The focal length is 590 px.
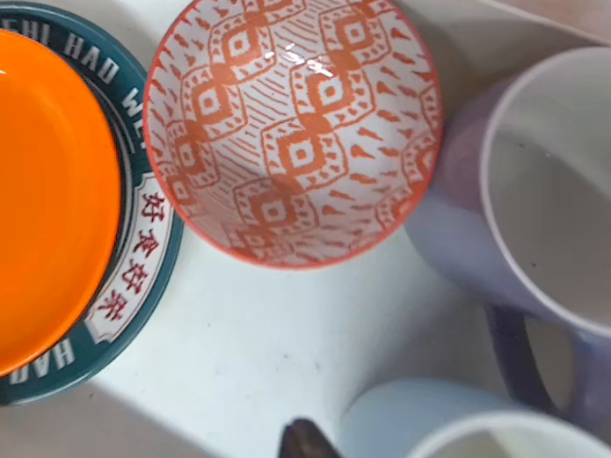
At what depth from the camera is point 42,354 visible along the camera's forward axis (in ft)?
0.789

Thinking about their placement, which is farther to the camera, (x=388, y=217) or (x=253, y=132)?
(x=253, y=132)

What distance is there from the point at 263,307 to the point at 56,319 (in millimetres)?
99

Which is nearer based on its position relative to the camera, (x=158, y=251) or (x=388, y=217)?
(x=388, y=217)

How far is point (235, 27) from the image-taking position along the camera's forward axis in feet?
0.871

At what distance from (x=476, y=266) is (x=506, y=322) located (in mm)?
62

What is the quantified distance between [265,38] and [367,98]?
0.053m

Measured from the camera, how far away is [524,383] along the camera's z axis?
28.0 centimetres

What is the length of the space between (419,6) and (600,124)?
0.267 feet

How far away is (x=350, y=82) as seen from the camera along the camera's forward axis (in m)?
0.286

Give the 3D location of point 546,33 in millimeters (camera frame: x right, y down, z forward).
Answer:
(85, -70, 245)

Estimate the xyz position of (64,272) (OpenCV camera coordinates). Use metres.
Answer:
(-0.104, 0.019, 0.246)

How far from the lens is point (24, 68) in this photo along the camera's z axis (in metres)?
0.245

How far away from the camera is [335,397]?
0.989 ft

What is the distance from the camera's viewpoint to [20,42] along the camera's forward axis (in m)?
0.243

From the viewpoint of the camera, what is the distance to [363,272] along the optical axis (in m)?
0.305

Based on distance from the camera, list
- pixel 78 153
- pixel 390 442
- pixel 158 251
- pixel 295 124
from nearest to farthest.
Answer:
pixel 390 442 → pixel 78 153 → pixel 158 251 → pixel 295 124

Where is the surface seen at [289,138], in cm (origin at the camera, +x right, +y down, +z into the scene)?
(-0.9, -4.1, 29.0)

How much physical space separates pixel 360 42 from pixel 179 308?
0.470ft

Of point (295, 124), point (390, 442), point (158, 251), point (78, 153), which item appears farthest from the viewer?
point (295, 124)

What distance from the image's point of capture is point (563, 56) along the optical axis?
227 mm

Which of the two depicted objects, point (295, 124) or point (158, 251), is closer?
point (158, 251)

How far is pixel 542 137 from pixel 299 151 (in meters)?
0.107
